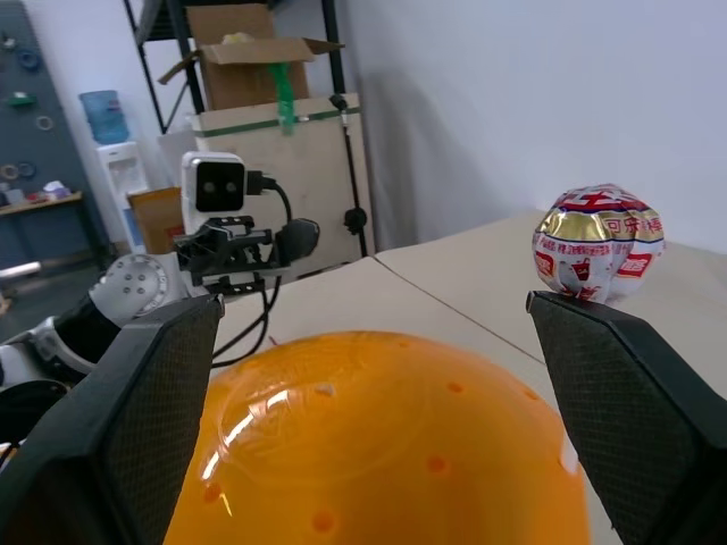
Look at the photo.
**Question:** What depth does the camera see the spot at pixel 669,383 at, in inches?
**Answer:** 2.4

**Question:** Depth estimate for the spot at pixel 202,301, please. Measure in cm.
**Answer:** 9.5

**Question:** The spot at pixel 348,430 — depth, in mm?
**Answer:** 127

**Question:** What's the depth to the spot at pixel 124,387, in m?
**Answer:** 0.060

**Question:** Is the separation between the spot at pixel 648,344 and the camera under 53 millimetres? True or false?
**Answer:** False

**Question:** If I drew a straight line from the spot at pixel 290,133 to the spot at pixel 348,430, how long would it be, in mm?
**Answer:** 915

